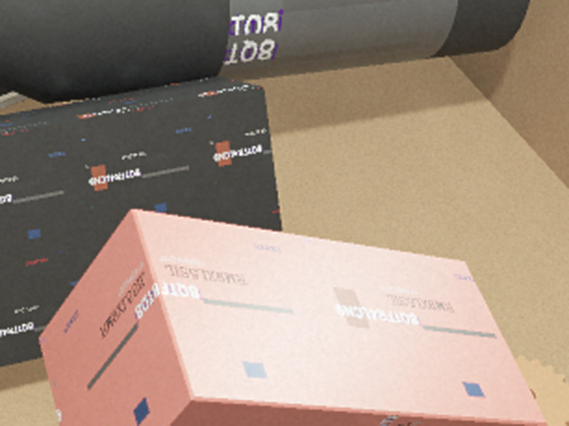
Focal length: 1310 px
Looking at this photo, what's the depth of the spot at pixel (542, 137)?
[A] 702 mm
[B] 1296 mm

[A] 702 mm

camera to the box at (52, 206) distance pls
[A] 522 mm
[B] 266 mm

[A] 522 mm

By how much does the camera's distance to the spot at pixel (397, 10) exceed its distance to the spot at pixel (19, 167)?
[A] 145 mm
[B] 42 mm
[C] 96 mm
[D] 64 mm

[C] 96 mm

depth of the spot at pixel (267, 2)
[A] 581 mm
[B] 983 mm

[A] 581 mm

What depth does the camera see the spot at pixel (493, 176) at?
[A] 3300 mm
[B] 1511 mm
[C] 692 mm
[D] 317 mm

[C] 692 mm

Is the distance from the camera to the spot at pixel (41, 56) greater than the distance to the spot at pixel (534, 106)?
[A] No
[B] Yes

[A] No

Tell me how far it is between the box at (52, 206) and the spot at pixel (41, 56).
[A] 245 mm
[B] 454 mm
[C] 132 mm
[D] 71 mm

[D] 71 mm

Any idea how far the spot at pixel (397, 10) is from the spot at pixel (19, 167)?
[A] 199 mm
[B] 399 mm
[C] 99 mm

[A] 199 mm

